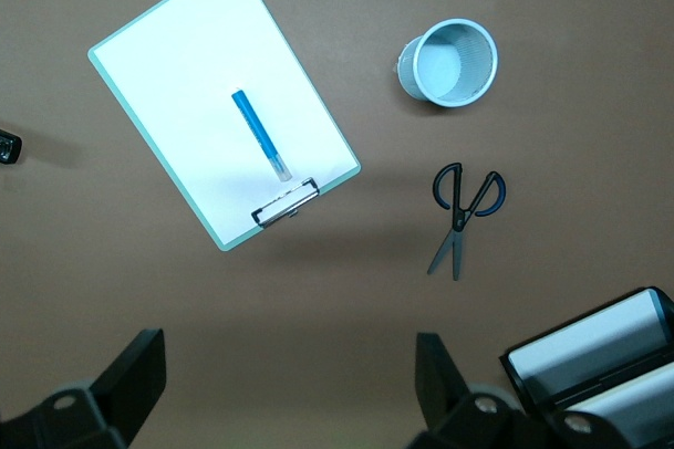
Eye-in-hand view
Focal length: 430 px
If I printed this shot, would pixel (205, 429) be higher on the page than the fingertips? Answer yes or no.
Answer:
no
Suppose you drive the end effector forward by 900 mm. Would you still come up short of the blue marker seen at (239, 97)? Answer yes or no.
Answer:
no
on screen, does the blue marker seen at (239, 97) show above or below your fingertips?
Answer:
above
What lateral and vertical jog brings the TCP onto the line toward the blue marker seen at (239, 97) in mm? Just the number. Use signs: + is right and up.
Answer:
(-88, 128)
